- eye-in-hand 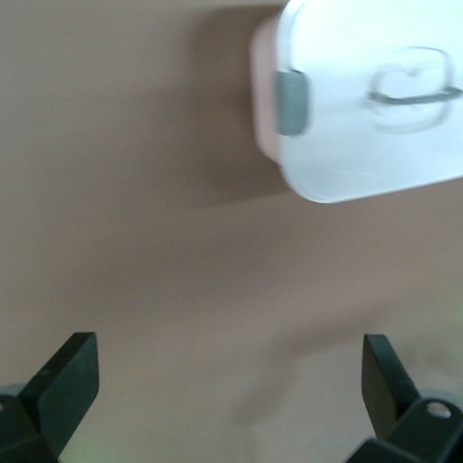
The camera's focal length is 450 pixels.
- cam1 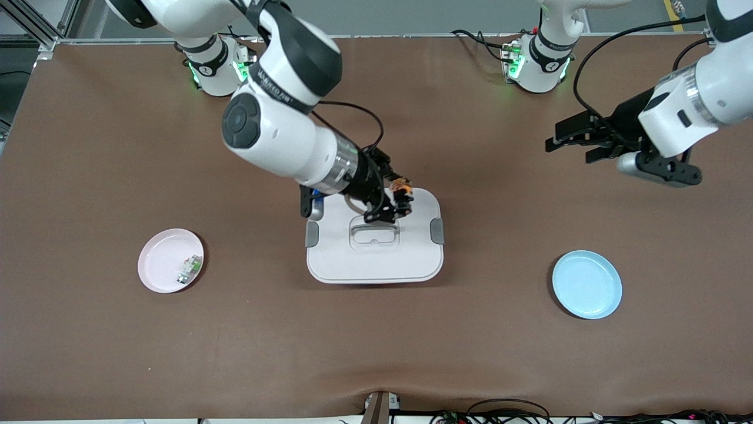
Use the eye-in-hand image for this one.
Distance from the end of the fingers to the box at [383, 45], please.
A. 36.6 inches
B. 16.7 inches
B. 16.7 inches

